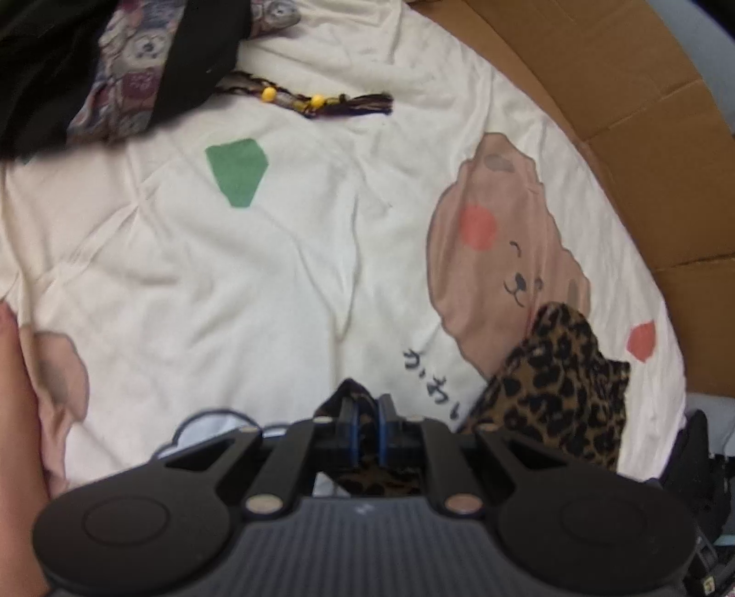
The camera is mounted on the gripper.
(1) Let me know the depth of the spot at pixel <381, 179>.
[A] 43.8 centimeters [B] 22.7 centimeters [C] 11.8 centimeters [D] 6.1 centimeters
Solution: [B]
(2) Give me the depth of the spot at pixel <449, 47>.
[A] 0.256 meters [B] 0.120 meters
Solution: [A]
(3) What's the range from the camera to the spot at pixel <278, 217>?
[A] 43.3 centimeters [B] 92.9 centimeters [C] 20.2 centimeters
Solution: [C]
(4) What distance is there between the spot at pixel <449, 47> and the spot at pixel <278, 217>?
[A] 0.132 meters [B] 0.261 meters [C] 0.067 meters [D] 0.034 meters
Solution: [B]
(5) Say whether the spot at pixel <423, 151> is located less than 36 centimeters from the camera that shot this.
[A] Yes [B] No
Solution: [A]
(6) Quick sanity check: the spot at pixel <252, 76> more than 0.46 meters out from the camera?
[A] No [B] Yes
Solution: [A]
